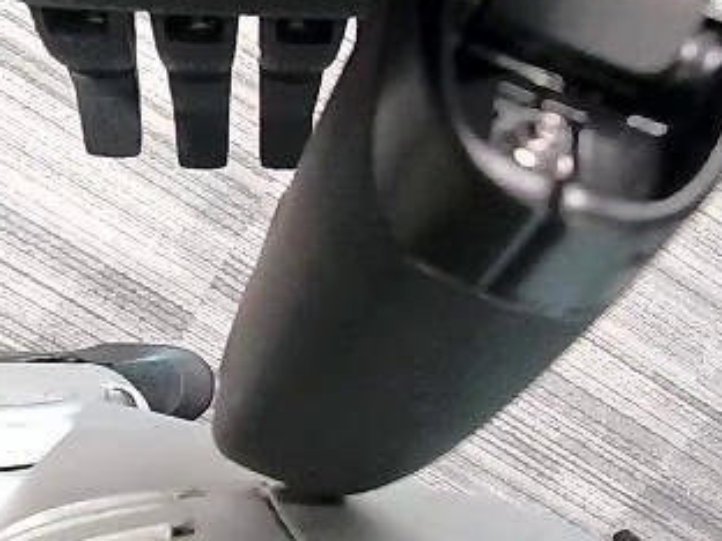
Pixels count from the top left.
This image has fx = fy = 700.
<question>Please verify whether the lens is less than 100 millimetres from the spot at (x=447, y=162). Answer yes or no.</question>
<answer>yes</answer>
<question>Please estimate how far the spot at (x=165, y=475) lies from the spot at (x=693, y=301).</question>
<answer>641 millimetres</answer>
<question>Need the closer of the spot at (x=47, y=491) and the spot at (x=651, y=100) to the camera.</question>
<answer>the spot at (x=651, y=100)</answer>
